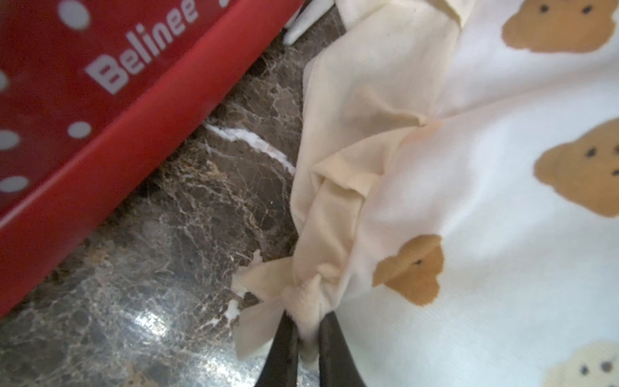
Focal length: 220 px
Tell me the distance from the viewpoint to the spot at (155, 82). No need to be exact. Say it as you would aloud. -> eight centimetres
For this image, is the camera closer to the spot at (204, 292) or not, when compared with the spot at (504, 244)? (Y/N) -> N
The spot at (492, 268) nearer to the lens than the spot at (201, 89)? (Y/N) -> Y
Depth to the spot at (215, 36), please. No need to be exact. Say it as you would aloud. -> nine centimetres
